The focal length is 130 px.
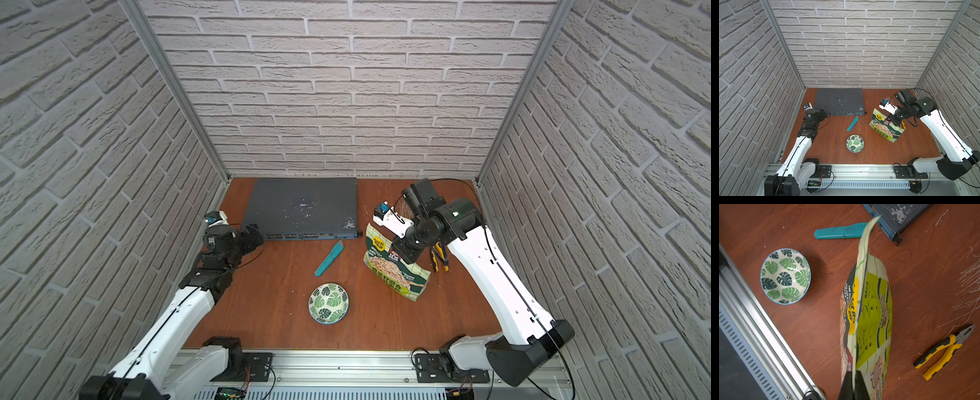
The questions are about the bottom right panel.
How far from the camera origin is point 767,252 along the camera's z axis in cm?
37.9

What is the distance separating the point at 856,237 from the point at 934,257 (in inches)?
8.62

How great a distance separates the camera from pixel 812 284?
0.370m

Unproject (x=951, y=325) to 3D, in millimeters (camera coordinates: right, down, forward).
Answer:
(277, 59, 342)

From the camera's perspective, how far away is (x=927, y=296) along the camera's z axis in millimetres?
347

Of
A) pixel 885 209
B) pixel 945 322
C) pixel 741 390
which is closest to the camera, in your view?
pixel 885 209

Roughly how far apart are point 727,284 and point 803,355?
0.936ft

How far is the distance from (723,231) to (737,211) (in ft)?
0.217

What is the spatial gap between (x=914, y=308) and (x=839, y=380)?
0.903ft

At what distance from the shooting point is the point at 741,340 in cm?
38.1

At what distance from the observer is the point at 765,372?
37.4cm

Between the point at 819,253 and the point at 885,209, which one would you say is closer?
the point at 885,209

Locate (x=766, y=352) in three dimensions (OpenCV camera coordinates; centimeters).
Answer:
(-23.1, 13.3, 37.4)

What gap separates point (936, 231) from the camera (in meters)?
0.347

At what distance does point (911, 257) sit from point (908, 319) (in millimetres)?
157

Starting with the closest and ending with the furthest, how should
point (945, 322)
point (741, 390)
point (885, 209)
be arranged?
point (885, 209)
point (945, 322)
point (741, 390)

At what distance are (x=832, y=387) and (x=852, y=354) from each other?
339 mm

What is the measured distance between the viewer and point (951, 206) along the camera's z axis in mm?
346

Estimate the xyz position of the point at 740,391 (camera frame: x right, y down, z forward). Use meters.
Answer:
(-0.306, 0.236, 0.378)

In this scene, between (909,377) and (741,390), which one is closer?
(909,377)

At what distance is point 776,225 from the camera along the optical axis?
1.242ft

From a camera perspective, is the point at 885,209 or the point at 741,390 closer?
the point at 885,209

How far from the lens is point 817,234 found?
14.19 inches
